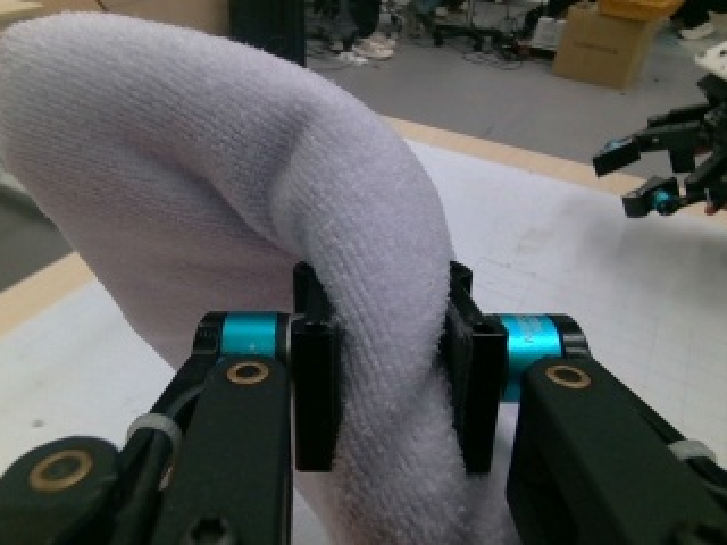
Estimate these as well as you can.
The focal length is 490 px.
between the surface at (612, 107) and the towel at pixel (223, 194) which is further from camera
the surface at (612, 107)
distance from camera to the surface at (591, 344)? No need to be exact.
approximately 37 centimetres
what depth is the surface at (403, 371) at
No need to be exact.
approximately 8 centimetres
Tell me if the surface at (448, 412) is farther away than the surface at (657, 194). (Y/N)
N
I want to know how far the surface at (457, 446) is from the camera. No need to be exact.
approximately 8 centimetres
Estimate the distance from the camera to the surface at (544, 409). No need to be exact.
approximately 7 centimetres
